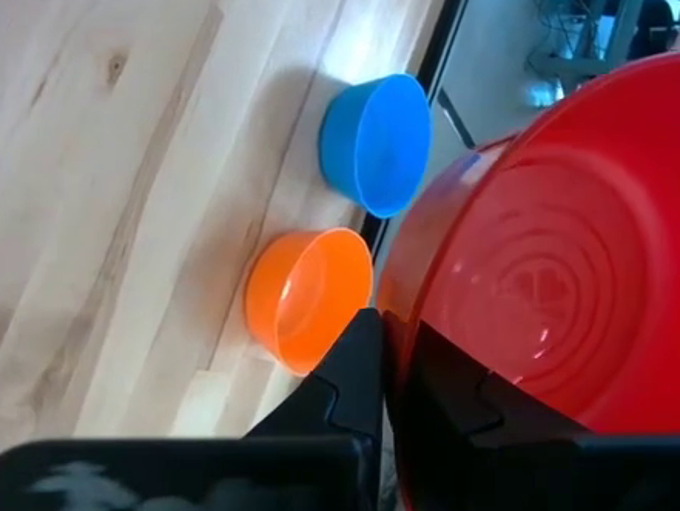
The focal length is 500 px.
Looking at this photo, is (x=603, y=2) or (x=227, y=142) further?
(x=603, y=2)

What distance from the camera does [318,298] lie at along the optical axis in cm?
44.5

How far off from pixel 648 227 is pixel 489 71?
3.014m

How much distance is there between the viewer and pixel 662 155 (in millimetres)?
119

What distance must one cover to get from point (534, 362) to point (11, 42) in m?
0.252

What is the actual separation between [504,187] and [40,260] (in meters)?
0.237

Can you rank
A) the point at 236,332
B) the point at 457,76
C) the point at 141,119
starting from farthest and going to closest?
1. the point at 457,76
2. the point at 236,332
3. the point at 141,119

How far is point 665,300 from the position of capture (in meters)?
0.136

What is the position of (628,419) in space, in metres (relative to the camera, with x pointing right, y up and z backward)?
(0.082, -0.046, -0.141)

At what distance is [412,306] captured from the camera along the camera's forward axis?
0.086 m

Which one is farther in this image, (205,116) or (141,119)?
(205,116)

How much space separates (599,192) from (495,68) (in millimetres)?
3088

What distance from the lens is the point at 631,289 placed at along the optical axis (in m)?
0.136

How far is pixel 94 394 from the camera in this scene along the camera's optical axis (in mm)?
301

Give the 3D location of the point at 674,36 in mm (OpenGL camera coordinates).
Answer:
(1949, 1274, -2852)

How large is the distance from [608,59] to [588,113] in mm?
3521

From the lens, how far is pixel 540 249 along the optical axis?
0.129 meters

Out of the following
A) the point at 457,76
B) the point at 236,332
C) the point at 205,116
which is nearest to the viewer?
the point at 205,116

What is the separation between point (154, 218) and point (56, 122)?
7.7 centimetres

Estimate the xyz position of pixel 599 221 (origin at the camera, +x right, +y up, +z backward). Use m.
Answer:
(0.067, 0.009, -0.129)

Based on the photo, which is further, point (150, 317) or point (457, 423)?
point (150, 317)

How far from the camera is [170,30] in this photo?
0.285m

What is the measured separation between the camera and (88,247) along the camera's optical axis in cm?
27.7
